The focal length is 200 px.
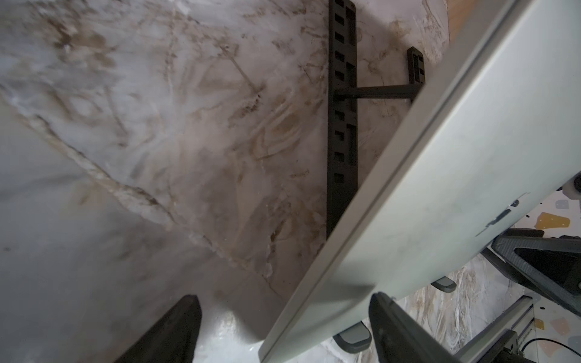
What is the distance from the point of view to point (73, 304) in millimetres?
86

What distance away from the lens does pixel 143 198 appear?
0.102m

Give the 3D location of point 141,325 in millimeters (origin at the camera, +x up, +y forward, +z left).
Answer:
(-62, 97, 70)

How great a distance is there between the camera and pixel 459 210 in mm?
98

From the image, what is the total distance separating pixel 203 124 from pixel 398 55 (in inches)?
10.23

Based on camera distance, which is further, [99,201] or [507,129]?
[99,201]

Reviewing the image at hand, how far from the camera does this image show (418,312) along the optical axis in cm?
22.7

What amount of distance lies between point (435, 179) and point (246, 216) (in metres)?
0.100

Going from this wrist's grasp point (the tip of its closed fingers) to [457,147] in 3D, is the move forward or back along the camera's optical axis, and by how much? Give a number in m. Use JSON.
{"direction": "back", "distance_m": 0.039}

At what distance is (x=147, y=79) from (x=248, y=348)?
0.154 m

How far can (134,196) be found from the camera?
0.100 metres

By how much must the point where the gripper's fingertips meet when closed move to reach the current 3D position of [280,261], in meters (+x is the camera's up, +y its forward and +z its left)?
(0.003, 0.045, 0.005)

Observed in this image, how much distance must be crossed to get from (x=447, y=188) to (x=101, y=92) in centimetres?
15.3

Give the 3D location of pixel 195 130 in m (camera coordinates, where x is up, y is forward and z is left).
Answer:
(0.031, 0.118, 0.053)

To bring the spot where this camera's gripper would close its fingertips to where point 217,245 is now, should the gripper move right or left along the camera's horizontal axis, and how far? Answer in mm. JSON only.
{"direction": "left", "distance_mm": 41}

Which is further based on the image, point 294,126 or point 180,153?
point 294,126

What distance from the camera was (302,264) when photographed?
15.0 cm

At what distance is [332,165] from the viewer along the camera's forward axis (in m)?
0.167

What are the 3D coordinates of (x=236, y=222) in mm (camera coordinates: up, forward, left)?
(-20, 126, 31)

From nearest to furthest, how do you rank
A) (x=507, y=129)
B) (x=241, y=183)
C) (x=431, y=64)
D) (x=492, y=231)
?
(x=507, y=129)
(x=241, y=183)
(x=492, y=231)
(x=431, y=64)

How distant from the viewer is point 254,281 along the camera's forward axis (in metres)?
0.129

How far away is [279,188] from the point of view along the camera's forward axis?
5.68 inches

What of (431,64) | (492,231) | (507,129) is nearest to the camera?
(507,129)

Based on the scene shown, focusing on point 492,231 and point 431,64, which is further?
point 431,64

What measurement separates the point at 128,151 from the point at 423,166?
124mm

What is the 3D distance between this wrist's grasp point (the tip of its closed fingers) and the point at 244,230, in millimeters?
50

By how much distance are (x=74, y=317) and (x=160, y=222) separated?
0.047 meters
